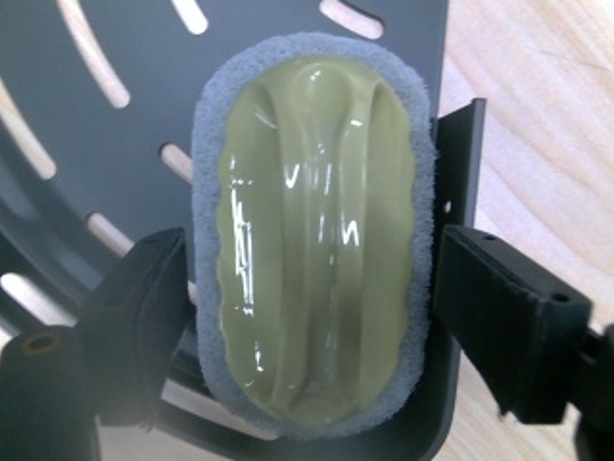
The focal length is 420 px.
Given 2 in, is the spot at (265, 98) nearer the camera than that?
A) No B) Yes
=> A) No
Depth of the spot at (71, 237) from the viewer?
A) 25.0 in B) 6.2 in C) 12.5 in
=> B) 6.2 in
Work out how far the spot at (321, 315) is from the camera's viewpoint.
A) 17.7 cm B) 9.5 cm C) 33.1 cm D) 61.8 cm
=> B) 9.5 cm
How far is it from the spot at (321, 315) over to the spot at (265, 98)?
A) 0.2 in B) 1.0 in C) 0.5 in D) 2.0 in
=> D) 2.0 in
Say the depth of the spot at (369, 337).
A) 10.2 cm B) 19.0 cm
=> A) 10.2 cm
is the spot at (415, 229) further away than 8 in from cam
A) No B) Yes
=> A) No
